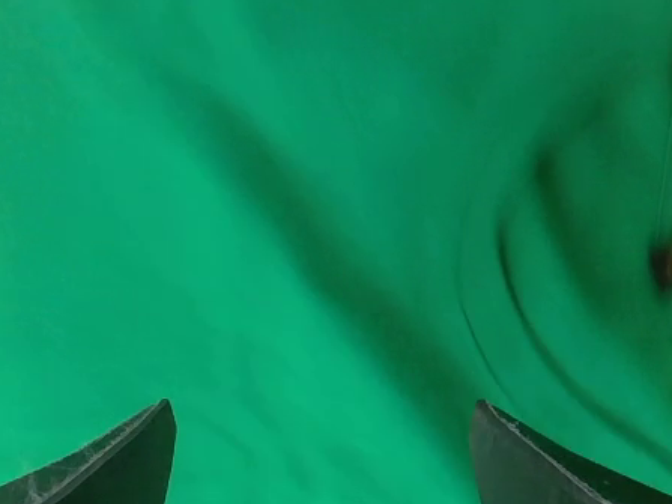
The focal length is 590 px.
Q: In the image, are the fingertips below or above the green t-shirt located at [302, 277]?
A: below
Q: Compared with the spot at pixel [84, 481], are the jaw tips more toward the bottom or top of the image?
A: top
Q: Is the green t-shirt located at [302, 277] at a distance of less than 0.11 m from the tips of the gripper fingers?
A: yes
